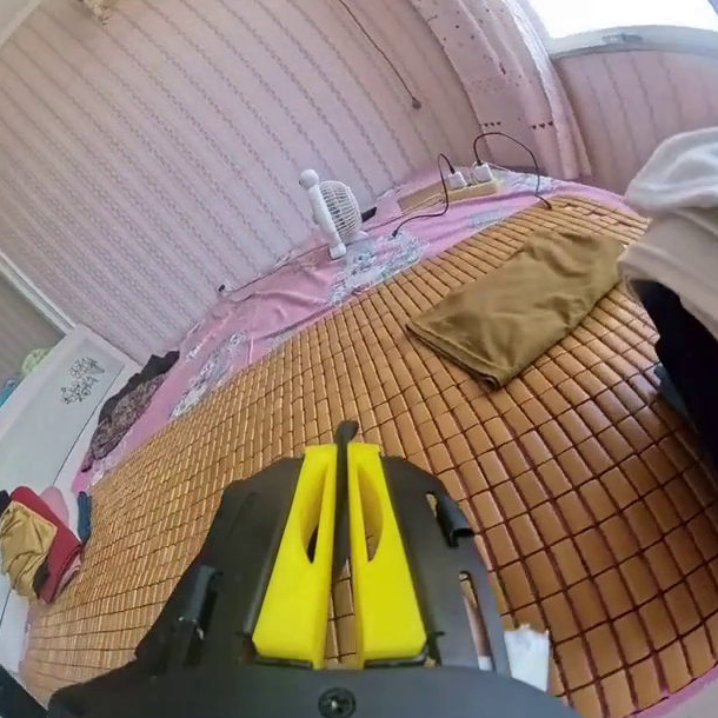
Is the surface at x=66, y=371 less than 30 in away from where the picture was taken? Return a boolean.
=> false
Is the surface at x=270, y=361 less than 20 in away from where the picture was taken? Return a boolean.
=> false
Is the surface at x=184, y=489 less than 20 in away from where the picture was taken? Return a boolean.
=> false
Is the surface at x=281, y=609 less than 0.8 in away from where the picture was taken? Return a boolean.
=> false
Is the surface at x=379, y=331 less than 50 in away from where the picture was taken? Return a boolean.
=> true
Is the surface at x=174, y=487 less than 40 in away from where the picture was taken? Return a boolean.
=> true
